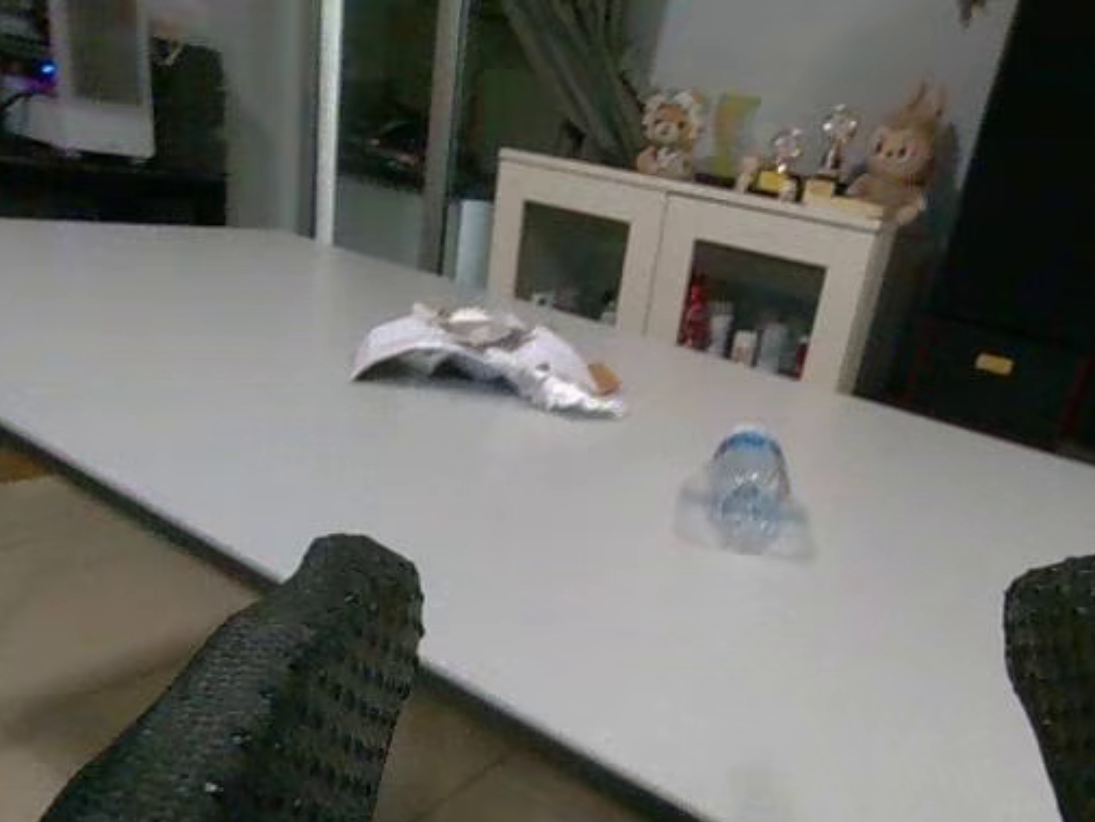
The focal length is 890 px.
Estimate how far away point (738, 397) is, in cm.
87.9
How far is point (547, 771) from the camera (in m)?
0.338
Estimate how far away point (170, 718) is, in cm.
6.6
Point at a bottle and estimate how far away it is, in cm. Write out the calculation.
Location: (751, 489)
Opposite edges: (710, 489), (788, 489)
Size in pixels = 788 − 710 = 78 px
Physical size ≈ 5.1 cm
Distance = focal length × physical size / size in pixels = 890 × 5.1 / 78 = 58.2 cm
